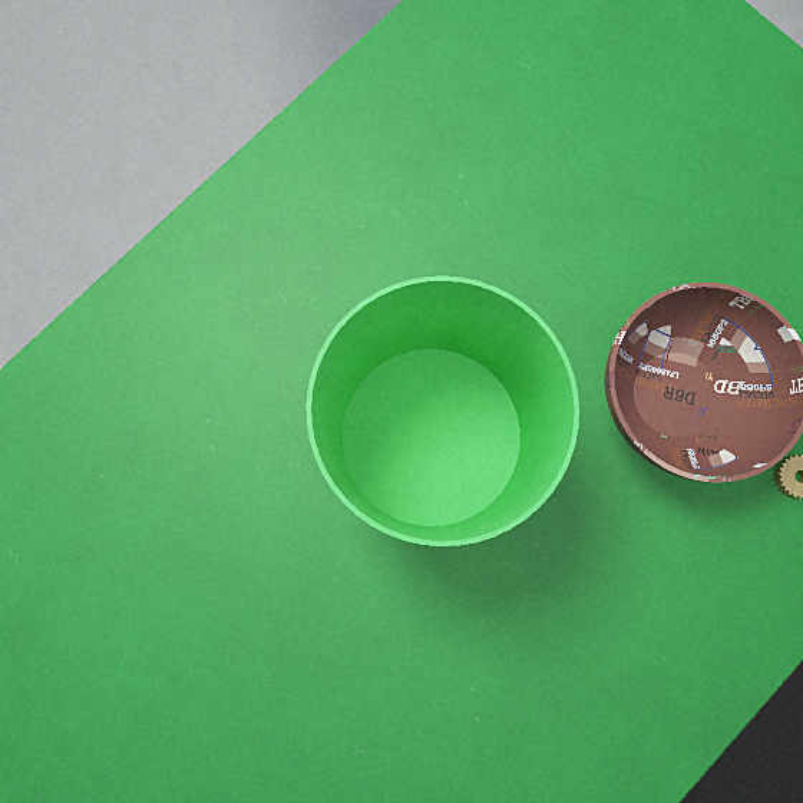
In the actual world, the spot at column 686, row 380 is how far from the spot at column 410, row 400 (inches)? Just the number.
7.3

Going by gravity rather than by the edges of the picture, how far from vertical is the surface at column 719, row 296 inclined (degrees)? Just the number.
9

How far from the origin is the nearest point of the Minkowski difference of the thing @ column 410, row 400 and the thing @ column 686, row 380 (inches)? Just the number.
1.7

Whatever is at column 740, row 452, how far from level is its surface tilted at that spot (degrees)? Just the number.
60

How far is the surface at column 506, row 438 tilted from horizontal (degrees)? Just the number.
0

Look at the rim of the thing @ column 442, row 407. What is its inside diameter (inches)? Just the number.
4.9

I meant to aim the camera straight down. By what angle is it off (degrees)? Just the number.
9

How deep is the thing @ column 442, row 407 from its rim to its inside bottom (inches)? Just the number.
5.3

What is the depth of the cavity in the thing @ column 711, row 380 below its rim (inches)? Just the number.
2.1

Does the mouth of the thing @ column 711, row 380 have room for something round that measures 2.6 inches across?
yes

